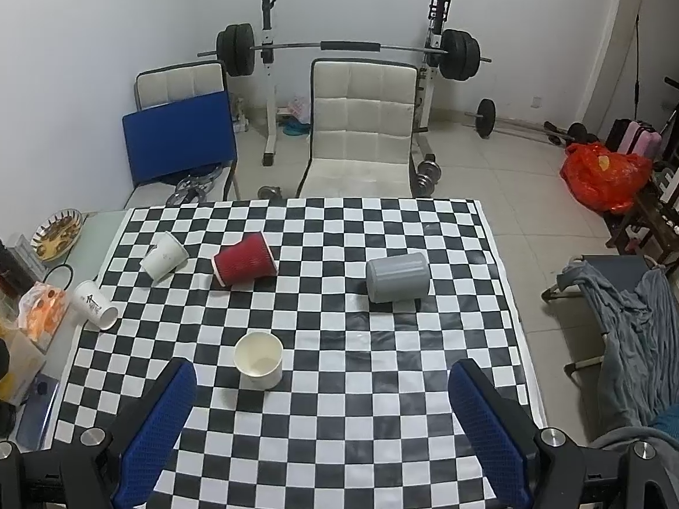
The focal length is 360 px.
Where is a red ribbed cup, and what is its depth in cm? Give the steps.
Location: (244, 258)
Edge pixels: (213, 267), (271, 252)
Span in the image = √((271 − 213)² + (267 − 252)²) = 60 px
Physical span ≈ 11.5 cm
Depth = focal length × physical span / span in the image = 360 × 11.5 / 60 = 69.0 cm
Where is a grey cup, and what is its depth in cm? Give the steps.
Location: (397, 276)
Edge pixels: (366, 282), (430, 273)
Span in the image = √((430 − 366)² + (282 − 273)²) = 65 px
Physical span ≈ 11.6 cm
Depth = focal length × physical span / span in the image = 360 × 11.6 / 65 = 64.2 cm
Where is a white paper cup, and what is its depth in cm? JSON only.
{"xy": [259, 359], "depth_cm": 53.4}
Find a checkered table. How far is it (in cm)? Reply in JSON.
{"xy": [354, 452], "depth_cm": 50.5}
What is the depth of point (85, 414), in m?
0.519
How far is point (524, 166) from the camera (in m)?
2.219
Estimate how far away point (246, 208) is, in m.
0.839
